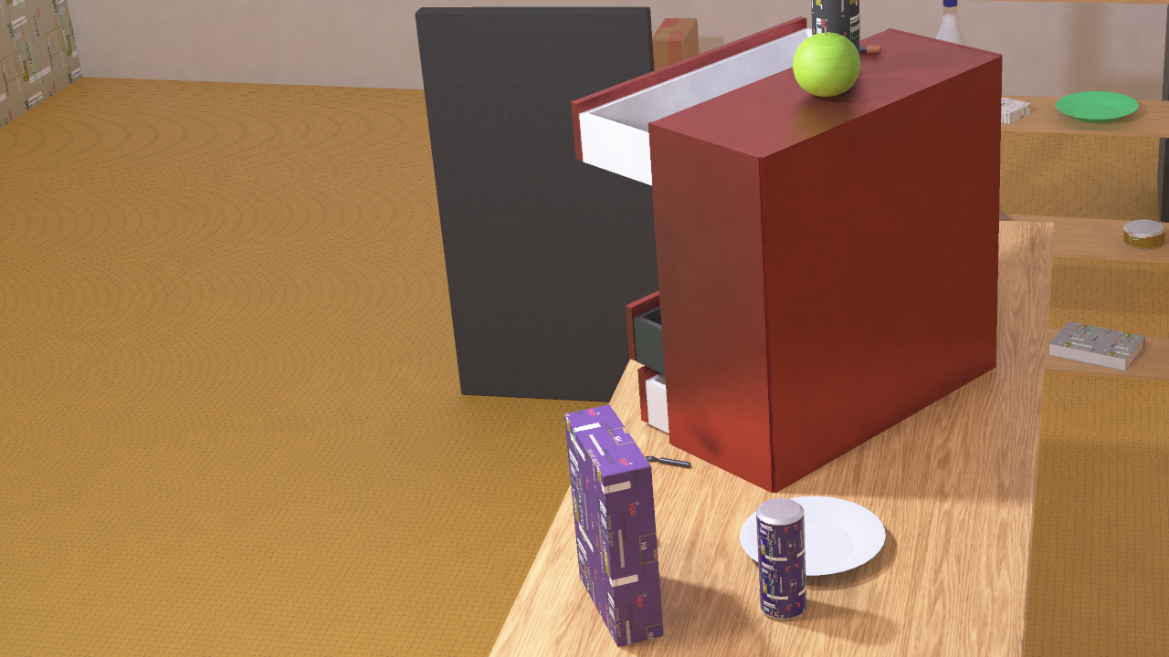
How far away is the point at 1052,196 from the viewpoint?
4.987m

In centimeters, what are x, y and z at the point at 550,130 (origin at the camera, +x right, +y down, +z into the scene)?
(-7.0, -40.5, 391.1)

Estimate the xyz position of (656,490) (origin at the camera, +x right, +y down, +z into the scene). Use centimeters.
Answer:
(9.1, 20.6, 242.7)

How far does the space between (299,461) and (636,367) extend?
1.502m

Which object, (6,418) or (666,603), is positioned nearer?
(666,603)

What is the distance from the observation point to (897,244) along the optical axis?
2.415m

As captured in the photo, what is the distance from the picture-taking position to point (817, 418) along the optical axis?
2.411 meters

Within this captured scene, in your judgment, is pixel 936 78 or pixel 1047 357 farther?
pixel 1047 357

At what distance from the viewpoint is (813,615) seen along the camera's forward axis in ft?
7.084

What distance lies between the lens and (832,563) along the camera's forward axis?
2242 millimetres

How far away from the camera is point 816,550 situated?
226.9cm

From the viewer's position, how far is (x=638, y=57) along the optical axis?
379.1 centimetres

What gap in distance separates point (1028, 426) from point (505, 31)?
169.3 centimetres

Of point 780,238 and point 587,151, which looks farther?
point 587,151

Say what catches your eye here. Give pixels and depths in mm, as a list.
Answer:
- can (782, 558): 2114 mm

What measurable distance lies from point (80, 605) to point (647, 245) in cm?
134.0

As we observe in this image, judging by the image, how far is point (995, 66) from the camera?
2.443 meters

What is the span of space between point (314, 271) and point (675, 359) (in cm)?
261.2
